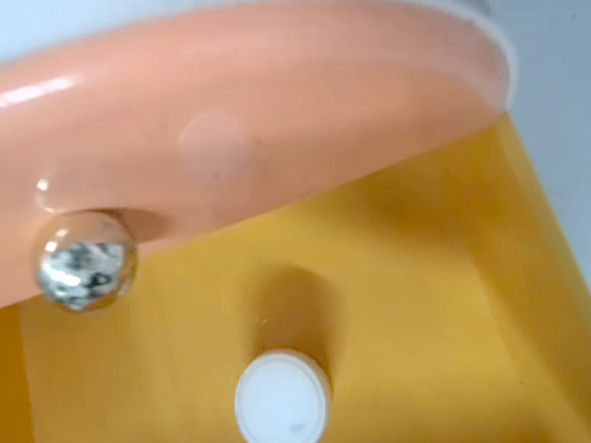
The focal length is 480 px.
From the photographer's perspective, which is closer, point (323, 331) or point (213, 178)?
point (213, 178)

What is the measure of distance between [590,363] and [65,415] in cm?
20.1

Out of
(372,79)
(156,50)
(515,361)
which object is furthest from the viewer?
(515,361)

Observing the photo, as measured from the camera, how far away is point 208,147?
0.090 m

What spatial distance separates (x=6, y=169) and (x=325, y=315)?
15.2 cm

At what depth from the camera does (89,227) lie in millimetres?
97

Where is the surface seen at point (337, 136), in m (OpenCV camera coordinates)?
(0.009, -0.018, 0.105)

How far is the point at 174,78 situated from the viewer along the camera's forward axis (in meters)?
0.069

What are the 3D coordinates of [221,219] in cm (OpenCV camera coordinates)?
(-2.0, -0.1, 12.6)

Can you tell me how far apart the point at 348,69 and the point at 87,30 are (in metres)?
0.043

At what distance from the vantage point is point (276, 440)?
0.548ft

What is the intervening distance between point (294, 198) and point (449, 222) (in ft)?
0.334

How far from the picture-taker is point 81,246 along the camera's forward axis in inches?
3.80

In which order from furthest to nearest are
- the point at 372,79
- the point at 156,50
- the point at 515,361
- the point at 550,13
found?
the point at 550,13, the point at 515,361, the point at 372,79, the point at 156,50

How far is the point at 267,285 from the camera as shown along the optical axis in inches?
8.31

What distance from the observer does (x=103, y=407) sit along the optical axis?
20.8 cm

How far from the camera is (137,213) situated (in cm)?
10.5

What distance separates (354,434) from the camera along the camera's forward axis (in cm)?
19.8

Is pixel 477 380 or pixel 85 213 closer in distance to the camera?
pixel 85 213

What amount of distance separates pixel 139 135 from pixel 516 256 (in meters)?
0.125

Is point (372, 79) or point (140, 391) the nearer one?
point (372, 79)

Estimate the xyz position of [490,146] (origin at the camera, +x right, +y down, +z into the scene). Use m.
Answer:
(0.056, -0.021, 0.146)
